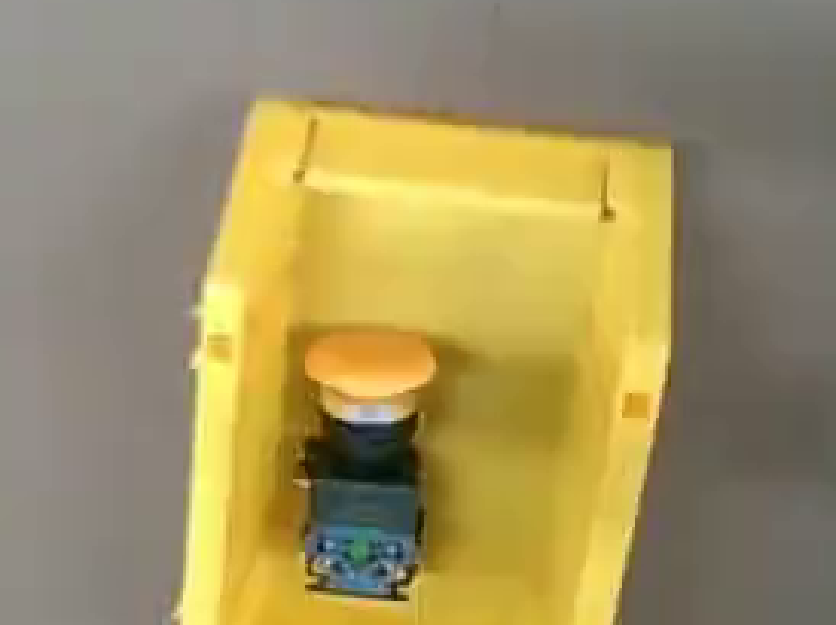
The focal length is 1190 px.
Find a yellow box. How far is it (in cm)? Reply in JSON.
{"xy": [514, 248], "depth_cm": 35.7}
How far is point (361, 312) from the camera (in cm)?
37.2
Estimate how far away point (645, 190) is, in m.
0.323
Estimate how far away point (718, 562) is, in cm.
37.9
